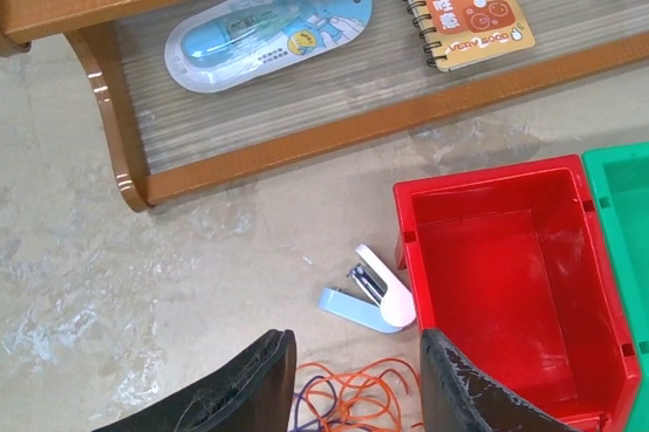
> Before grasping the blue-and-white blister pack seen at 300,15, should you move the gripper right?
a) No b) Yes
a
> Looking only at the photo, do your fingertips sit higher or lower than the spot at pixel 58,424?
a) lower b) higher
b
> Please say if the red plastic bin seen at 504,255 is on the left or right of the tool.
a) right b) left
a
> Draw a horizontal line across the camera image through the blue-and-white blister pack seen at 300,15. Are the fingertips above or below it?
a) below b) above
a
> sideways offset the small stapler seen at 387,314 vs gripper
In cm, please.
Right by 1.1 cm.
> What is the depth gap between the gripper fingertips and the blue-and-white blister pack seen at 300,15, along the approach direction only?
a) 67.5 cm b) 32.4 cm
b
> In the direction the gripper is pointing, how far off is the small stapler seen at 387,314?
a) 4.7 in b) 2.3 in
a
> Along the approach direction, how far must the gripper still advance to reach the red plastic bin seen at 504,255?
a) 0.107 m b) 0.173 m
b
